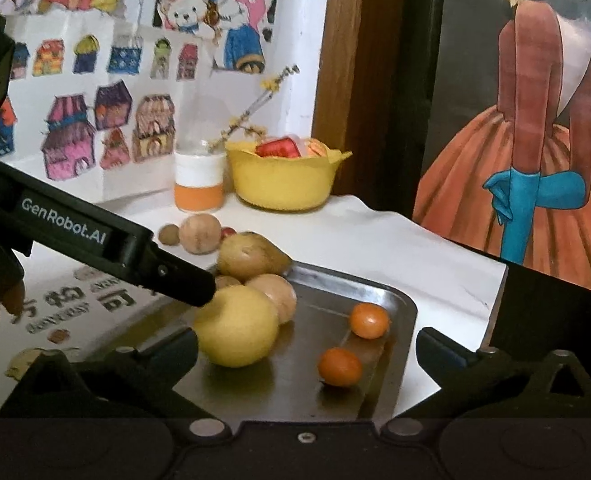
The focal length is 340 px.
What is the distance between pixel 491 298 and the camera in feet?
1.170

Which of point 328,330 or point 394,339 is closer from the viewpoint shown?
point 394,339

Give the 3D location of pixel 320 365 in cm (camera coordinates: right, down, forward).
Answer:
(1.6, 8.3, 21.3)

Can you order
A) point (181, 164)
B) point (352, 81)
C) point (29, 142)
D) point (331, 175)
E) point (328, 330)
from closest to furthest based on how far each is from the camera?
1. point (328, 330)
2. point (29, 142)
3. point (181, 164)
4. point (331, 175)
5. point (352, 81)

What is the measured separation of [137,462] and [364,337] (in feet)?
0.795

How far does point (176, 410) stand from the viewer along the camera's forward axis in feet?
0.203

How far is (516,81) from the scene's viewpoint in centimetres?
57.3

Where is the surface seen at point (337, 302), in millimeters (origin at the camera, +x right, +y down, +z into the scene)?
(40, 60, 322)

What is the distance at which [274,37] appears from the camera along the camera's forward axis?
0.586 m

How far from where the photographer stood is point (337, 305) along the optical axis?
1.034 ft

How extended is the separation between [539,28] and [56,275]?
0.970 metres

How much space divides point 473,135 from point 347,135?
12.02 inches

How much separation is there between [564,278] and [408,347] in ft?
2.180

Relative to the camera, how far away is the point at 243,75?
1.864 ft

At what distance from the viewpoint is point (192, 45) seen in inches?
18.14

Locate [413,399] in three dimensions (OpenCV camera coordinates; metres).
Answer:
(0.082, 0.112, 0.210)

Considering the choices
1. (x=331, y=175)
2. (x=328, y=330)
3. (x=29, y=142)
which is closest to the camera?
(x=328, y=330)

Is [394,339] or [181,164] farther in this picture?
[181,164]

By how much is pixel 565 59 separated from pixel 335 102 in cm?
54.8

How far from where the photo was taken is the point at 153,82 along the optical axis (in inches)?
17.01

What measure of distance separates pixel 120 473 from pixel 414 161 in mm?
835

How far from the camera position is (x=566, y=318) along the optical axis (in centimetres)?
62.4

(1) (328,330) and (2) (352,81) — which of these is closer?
(1) (328,330)
